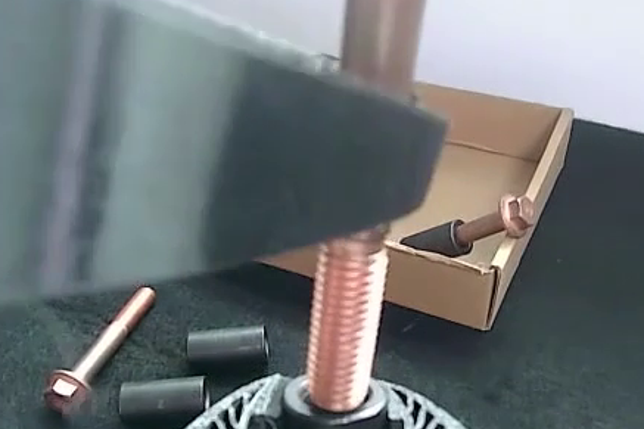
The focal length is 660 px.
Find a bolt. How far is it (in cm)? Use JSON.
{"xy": [70, 385], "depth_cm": 26.9}
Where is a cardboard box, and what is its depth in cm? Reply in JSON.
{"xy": [506, 145], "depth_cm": 40.7}
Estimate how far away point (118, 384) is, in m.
0.285
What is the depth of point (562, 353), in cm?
29.9
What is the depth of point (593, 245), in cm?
35.5
